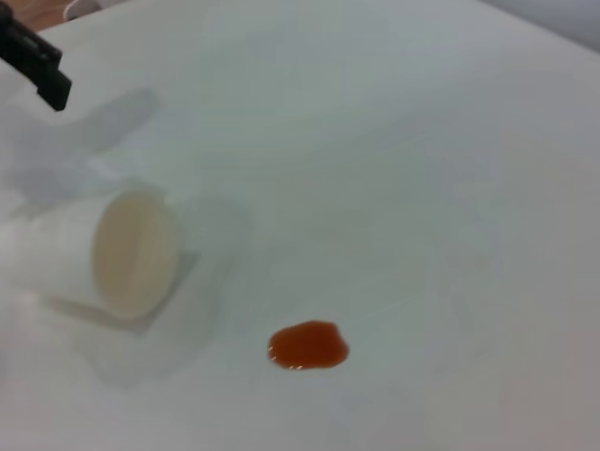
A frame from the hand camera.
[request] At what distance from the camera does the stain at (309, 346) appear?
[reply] Looks like 36.9cm.
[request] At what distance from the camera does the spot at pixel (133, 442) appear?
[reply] Looks like 33.8cm.
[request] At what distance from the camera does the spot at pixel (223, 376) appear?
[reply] Looks like 36.1cm.
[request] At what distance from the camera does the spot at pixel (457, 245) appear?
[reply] Looks like 41.3cm.
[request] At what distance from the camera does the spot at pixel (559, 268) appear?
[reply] Looks like 38.8cm.
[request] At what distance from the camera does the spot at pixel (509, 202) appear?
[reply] Looks like 43.5cm.
